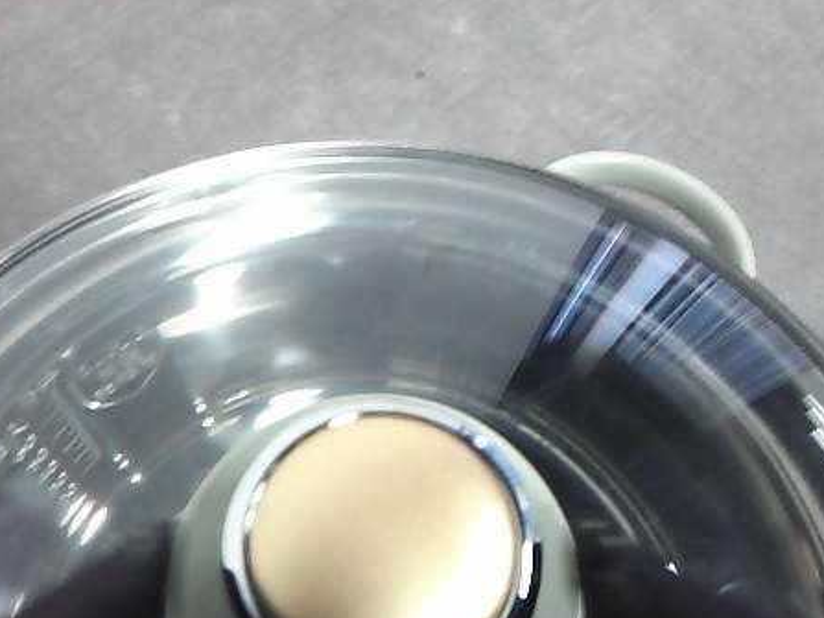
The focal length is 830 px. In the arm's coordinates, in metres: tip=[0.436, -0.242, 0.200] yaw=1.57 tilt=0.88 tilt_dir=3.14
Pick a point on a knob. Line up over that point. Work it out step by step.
Knob: at (386, 569)
Spot straight below the gripper: (376, 544)
Error right in the image ≈ 0.002 m
Error up in the image ≈ -0.007 m
Image right, in the arm's axes = (cos(yaw), sin(yaw)) = (cos(1.57), sin(1.57)) = (0.001, 1.000)
Image up, in the arm's axes = (-sin(yaw), cos(yaw)) = (-1.000, 0.001)
Move = error right × image right + error up × image up = 0.002 × (0.001, 1.000) + (-0.007) × (-1.000, 0.001) = (0.007, 0.002) m
Target = tip + move = (0.436, -0.242) + (0.007, 0.002) = (0.443, -0.240) m
Distance to move = √(0.007² + 0.002²) = 0.007 m
Already lined up (within 0.02 m)? 0.007 < 0.02, so yes
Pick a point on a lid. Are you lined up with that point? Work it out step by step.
Lid: at (329, 301)
Spot straight below the gripper: (376, 544)
Error right in the image ≈ -0.012 m
Error up in the image ≈ 0.083 m
Image right, in the arm's axes = (cos(yaw), sin(yaw)) = (cos(1.57), sin(1.57)) = (0.001, 1.000)
Image up, in the arm's axes = (-sin(yaw), cos(yaw)) = (-1.000, 0.001)
Move = error right × image right + error up × image up = -0.012 × (0.001, 1.000) + 0.083 × (-1.000, 0.001) = (-0.083, -0.012) m
Target = tip + move = (0.436, -0.242) + (-0.083, -0.012) = (0.353, -0.254) m
Distance to move = √((-0.083)² + (-0.012)²) = 0.084 m
Lined up (within 0.02 m)? 0.084 ≥ 0.02, so no
